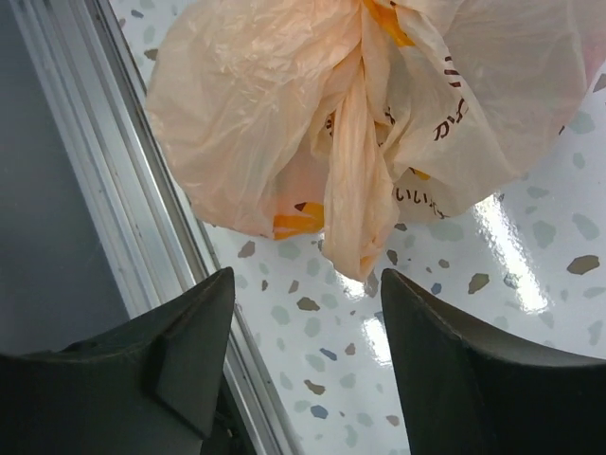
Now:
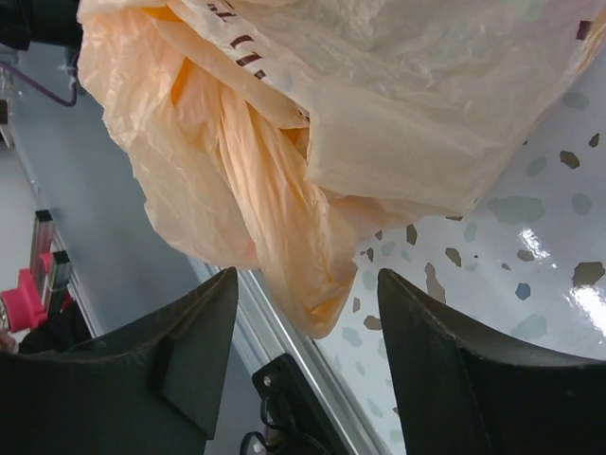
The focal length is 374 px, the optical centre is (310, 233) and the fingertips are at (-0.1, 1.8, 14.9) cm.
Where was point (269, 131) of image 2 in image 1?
[371, 120]
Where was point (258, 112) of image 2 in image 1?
[372, 105]
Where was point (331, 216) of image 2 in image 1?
[392, 195]
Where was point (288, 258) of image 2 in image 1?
[362, 215]
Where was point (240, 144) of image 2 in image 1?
[356, 121]
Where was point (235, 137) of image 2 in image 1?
[354, 115]
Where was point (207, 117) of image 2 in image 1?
[343, 89]
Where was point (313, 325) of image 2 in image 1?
[360, 275]
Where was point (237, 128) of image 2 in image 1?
[357, 109]
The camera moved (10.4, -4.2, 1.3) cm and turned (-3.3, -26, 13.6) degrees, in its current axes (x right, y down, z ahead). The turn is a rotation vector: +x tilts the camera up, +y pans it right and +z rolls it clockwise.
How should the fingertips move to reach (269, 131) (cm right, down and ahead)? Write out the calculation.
In image 1: (371, 120)
Lens distortion: small
With the camera's turn undone = (371, 120) rotated by (3.3, 26, -13.6) degrees = (535, 35)
Parallax in x = 535 - 269 = 266 px
Pixels from centre = 535 - 310 = 225 px
Depth = (focal length · move right - pixels from centre · move ahead) / parallax = (374 · 10.4 - 225 · 1.3) / 266 = (3889.6 - 292.5) / 266 = 3597.1 / 266 = 13.5 cm
Right of the camera = (x - centre x) · depth / focal length = (269 - 310) · 13.5 / 374 = -1.5 cm
Down from the camera = (y - centre y) · depth / focal length = (131 - 233) · 13.5 / 374 = -3.7 cm
From the fingertips = (right, down, depth) - fingertips = (-1.5, -3.7, 13.5) - (-0.1, 1.8, 14.9) = (-1.4, -5.5, -1.4) cm
Would the fingertips close on that exact spot? no
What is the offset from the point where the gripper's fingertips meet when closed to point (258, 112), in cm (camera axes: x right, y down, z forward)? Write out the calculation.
In image 1: (372, 105)
Lens distortion: small
With the camera's turn undone = (372, 105) rotated by (3.3, 26, -13.6) degrees = (532, 17)
Parallax in x = 532 - 258 = 274 px
Pixels from centre = 532 - 310 = 222 px
Depth = (focal length · move right - pixels from centre · move ahead) / parallax = (374 · 10.4 - 222 · 1.3) / 274 = (3889.6 - 288.6) / 274 = 3601 / 274 = 13.1 cm
Right of the camera = (x - centre x) · depth / focal length = (258 - 310) · 13.1 / 374 = -1.8 cm
Down from the camera = (y - centre y) · depth / focal length = (112 - 233) · 13.1 / 374 = -4.2 cm
From the fingertips = (right, down, depth) - fingertips = (-1.8, -4.2, 13.1) - (-0.1, 1.8, 14.9) = (-1.7, -6.0, -1.8) cm
Would the fingertips close on that exact spot? no
